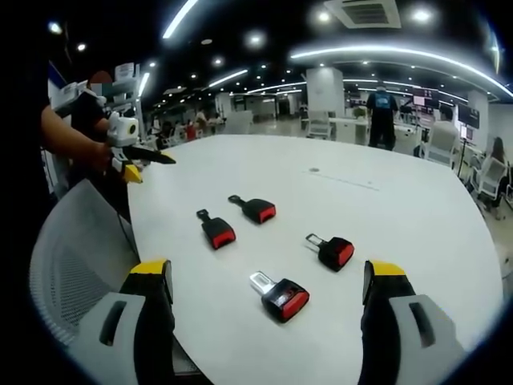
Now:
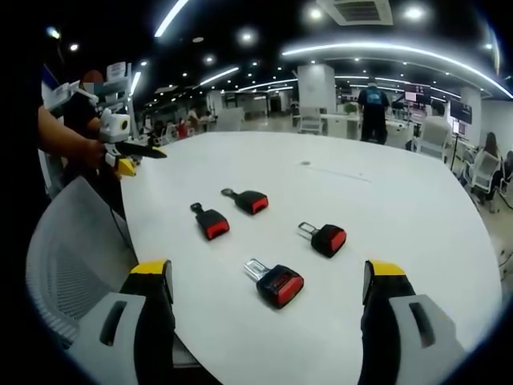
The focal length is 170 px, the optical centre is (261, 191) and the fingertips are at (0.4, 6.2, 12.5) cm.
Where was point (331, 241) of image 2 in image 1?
[339, 255]
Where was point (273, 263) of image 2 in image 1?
[279, 276]
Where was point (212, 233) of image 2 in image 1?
[217, 243]
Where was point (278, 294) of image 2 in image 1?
[283, 308]
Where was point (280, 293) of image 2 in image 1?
[285, 307]
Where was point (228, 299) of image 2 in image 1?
[232, 311]
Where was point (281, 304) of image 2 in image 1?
[286, 318]
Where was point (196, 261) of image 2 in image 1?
[202, 270]
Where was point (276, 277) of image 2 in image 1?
[282, 292]
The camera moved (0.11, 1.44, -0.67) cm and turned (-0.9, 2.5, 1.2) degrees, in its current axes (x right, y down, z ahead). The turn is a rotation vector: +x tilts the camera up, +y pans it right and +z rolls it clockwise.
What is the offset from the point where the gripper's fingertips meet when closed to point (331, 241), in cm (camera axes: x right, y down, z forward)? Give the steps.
In image 1: (339, 255)
Lens distortion: too large to triangulate
Estimated depth ≈ 24.4 cm
Right of the camera ≈ 11.1 cm
Down from the camera ≈ 8.0 cm
Offset = (right, down, depth) - fingertips = (11.1, 8.0, 24.4) - (0.4, 6.2, 12.5) = (10.7, 1.8, 11.9) cm
Between the fingers? no
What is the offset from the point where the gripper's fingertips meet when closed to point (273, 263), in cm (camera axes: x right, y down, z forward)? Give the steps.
In image 1: (279, 276)
Lens distortion: small
Without the rotation = (279, 276) rotated by (0.9, -2.5, -1.2) degrees = (273, 272)
Parallax in y = 272 - 263 = 9 px, too small to triangulate
Estimated depth ≈ 25.7 cm
Right of the camera ≈ 2.1 cm
Down from the camera ≈ 11.7 cm
Offset = (right, down, depth) - fingertips = (2.1, 11.7, 25.7) - (0.4, 6.2, 12.5) = (1.7, 5.5, 13.2) cm
Between the fingers? no
